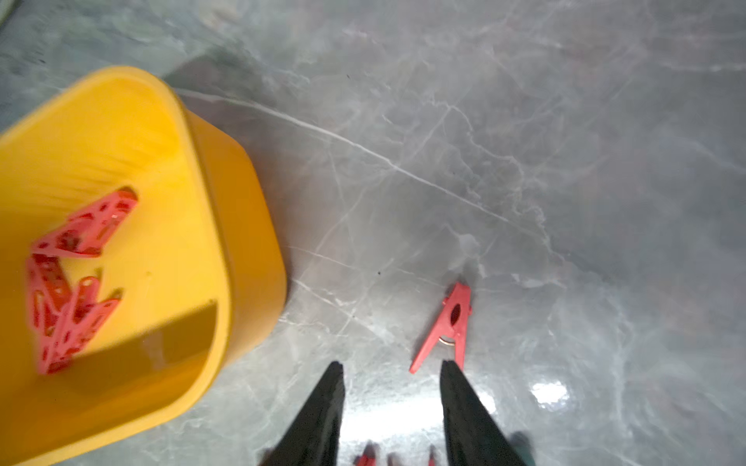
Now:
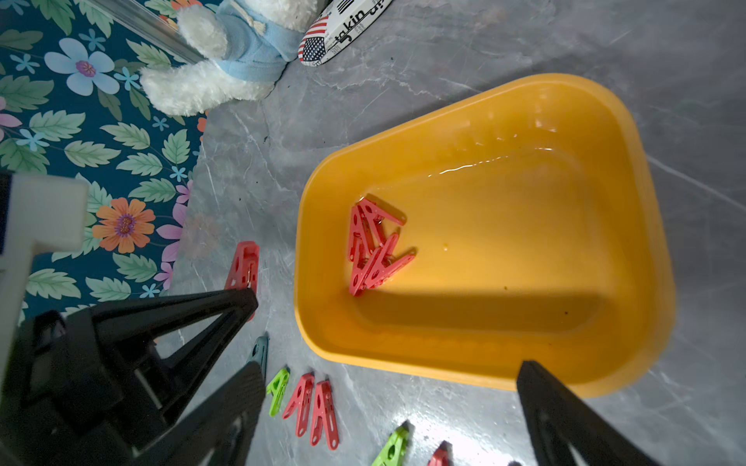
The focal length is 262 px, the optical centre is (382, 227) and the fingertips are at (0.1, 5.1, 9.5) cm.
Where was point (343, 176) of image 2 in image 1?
out of view
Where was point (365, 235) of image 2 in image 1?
[48, 291]
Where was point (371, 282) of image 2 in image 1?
[64, 348]
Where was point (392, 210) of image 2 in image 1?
[84, 251]
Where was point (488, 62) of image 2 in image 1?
[145, 50]
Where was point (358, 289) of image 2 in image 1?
[52, 363]
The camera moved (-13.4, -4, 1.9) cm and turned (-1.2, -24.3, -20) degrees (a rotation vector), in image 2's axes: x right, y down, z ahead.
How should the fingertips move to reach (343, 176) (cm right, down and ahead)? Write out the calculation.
Match in image 1: out of view, so can't triangulate
Depth by eye ≈ 25.8 cm
Right of the camera ≈ -3.9 cm
Down from the camera ≈ -4.7 cm
Offset = (right, down, depth) - fingertips = (-3.9, -4.7, 25.8) - (0.1, 5.1, 9.5) = (-4.0, -9.8, 16.3) cm
Between the fingers? no
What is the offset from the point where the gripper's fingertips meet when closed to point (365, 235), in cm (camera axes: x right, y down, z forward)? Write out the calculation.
Match in image 1: (48, 291)
Lens distortion: small
With the camera's turn undone = (48, 291) rotated by (1.2, 24.3, 20) degrees = (244, 200)
Disparity in x = 244 - 365 = -121 px
Pixels from centre = 244 - 382 = -138 px
Depth = (focal length · move right - pixels from centre · move ahead) / disparity = (262 · (-13.4) - (-138) · 1.9) / (-121) = (-3510.8 - (-262.2)) / (-121) = -3248.6 / (-121) = 26.8 cm
Right of the camera = (x - centre x) · depth / focal length = (365 - 382) · 26.8 / 262 = -1.7 cm
Down from the camera = (y - centre y) · depth / focal length = (235 - 227) · 26.8 / 262 = 0.8 cm
Offset = (right, down, depth) - fingertips = (-1.7, 0.8, 26.8) - (0.1, 5.1, 9.5) = (-1.8, -4.3, 17.3) cm
Between the fingers? no
